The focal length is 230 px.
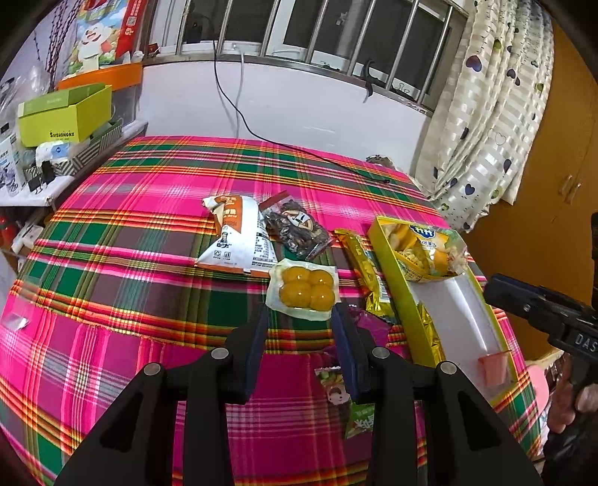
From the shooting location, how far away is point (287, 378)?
0.17 metres

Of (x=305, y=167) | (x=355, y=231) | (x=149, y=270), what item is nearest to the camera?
(x=149, y=270)

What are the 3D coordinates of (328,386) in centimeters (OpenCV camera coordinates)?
(2.3, 10.2, 15.1)

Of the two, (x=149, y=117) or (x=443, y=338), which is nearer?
(x=443, y=338)

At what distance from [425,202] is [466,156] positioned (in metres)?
0.41

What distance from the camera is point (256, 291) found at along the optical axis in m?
0.22

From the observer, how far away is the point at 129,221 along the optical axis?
237 mm

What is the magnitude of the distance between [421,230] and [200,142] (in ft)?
1.56

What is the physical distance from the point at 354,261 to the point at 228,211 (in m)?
0.15

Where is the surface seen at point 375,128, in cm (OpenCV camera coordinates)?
(27.2, -42.7, 68.8)

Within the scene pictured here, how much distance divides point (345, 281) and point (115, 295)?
24.8 cm

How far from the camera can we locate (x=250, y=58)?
19.86 inches

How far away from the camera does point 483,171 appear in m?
0.65

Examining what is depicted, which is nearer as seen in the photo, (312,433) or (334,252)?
(312,433)

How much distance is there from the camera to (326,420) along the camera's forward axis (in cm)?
14.5

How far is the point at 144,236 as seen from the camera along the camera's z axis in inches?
9.04

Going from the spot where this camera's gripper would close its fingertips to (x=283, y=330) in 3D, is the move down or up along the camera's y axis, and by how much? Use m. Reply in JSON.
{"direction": "down", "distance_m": 0.035}

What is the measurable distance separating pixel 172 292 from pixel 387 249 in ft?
0.80

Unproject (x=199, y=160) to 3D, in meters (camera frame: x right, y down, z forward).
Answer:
(-0.184, -0.170, 0.383)

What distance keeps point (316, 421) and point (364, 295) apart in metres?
0.14

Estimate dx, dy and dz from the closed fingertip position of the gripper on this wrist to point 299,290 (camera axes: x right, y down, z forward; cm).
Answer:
(0.3, 0.1, 8.1)

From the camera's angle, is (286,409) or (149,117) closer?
(286,409)

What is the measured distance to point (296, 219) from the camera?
0.860 feet

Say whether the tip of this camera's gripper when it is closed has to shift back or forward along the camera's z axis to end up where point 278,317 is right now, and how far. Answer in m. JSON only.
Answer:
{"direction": "forward", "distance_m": 0.074}

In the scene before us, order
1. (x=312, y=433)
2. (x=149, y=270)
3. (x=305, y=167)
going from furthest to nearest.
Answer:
(x=305, y=167) > (x=149, y=270) > (x=312, y=433)

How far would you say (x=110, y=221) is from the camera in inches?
8.99

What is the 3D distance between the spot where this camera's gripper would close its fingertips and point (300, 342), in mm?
76
